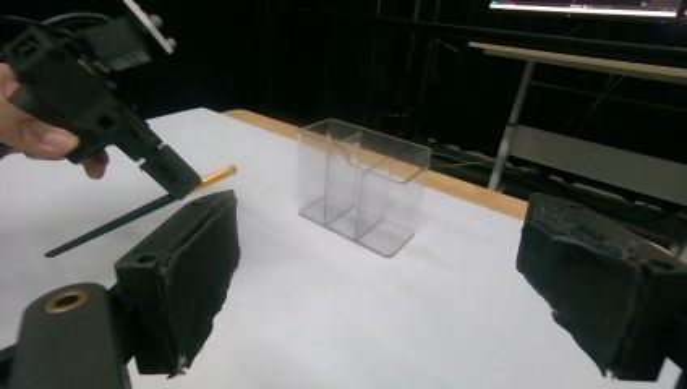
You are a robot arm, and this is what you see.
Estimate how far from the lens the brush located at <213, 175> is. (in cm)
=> around 28.9 cm
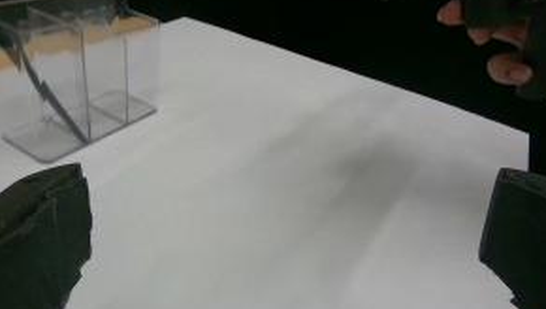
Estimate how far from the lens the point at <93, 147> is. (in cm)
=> around 32.8 cm
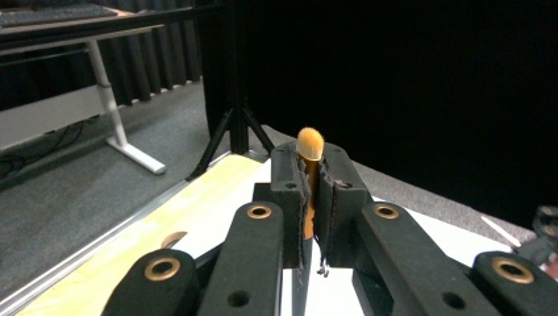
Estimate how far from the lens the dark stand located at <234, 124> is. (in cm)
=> around 153.3 cm
